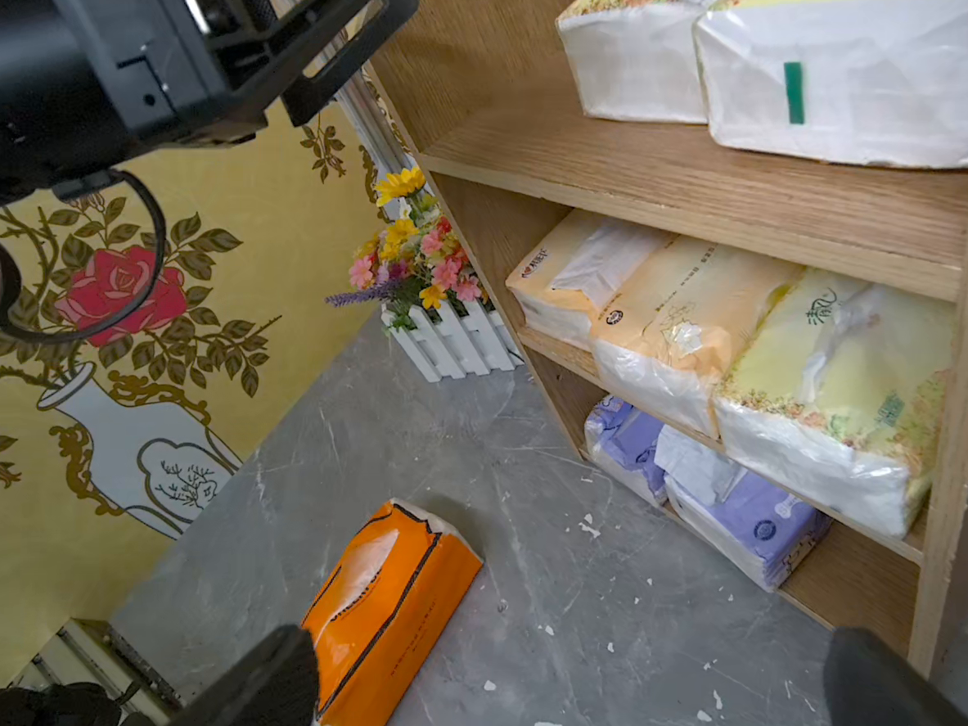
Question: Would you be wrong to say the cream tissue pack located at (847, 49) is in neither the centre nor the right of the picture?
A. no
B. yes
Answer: B

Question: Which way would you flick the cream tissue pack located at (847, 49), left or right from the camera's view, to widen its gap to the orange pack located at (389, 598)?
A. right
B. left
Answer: A

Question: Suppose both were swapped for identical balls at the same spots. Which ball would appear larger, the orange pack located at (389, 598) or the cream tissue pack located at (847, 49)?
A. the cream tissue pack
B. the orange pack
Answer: A

